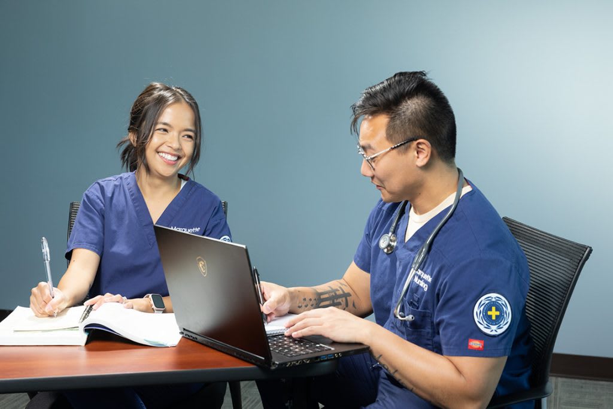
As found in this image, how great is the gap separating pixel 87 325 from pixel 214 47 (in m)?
2.21

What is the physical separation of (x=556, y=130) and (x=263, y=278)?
158cm

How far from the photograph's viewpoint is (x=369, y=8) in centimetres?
320

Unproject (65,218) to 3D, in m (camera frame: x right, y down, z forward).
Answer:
(-1.29, 0.08, 3.62)

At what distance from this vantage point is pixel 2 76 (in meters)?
3.61

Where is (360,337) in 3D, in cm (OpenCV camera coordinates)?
(11, 27, 137)

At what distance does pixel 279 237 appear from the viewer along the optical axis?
11.2 feet

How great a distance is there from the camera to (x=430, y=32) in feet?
10.3

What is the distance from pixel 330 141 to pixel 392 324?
1792 millimetres

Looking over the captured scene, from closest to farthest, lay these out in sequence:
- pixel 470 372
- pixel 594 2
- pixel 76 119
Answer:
pixel 470 372 → pixel 594 2 → pixel 76 119

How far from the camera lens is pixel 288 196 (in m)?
3.39

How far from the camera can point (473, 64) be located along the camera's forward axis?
312cm

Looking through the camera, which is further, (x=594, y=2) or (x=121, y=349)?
(x=594, y=2)

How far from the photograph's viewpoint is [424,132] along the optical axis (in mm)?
1556

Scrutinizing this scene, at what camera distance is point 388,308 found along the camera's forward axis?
1.73m

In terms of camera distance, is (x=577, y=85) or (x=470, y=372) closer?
(x=470, y=372)

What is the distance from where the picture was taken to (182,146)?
6.90 feet

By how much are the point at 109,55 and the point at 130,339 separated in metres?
2.39

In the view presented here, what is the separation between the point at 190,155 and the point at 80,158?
5.43 ft

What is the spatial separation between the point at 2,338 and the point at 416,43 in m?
2.34

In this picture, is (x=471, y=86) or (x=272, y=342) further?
(x=471, y=86)

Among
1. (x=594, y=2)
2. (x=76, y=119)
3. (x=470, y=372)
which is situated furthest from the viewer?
(x=76, y=119)

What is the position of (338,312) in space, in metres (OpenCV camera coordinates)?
(0.07, 0.23, 1.42)
